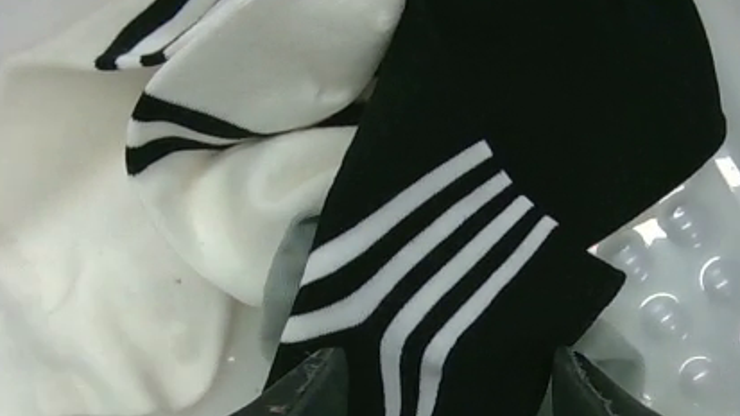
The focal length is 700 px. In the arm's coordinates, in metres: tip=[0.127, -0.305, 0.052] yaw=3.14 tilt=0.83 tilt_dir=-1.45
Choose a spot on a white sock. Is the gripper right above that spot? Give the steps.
White sock: pixel (183, 207)
Where the gripper would land: (450, 365)
Gap right in the picture ≈ -0.064 m
Gap up in the picture ≈ 0.036 m
Picture right, in the arm's axes = (cos(yaw), sin(yaw)) = (cos(3.14), sin(3.14)) = (-1.000, 0.002)
Picture up, in the arm's axes = (-sin(yaw), cos(yaw)) = (-0.002, -1.000)
Move = gap right × picture right + gap up × picture up = -0.064 × (-1.000, 0.002) + 0.036 × (-0.002, -1.000) = (0.064, -0.036) m
New position = tip + move = (0.127, -0.305) + (0.064, -0.036) = (0.191, -0.341) m
Length of the move = √(0.064² + (-0.036)²) = 0.073 m
Lined up (within 0.02 m)? 0.073 ≥ 0.02, so no
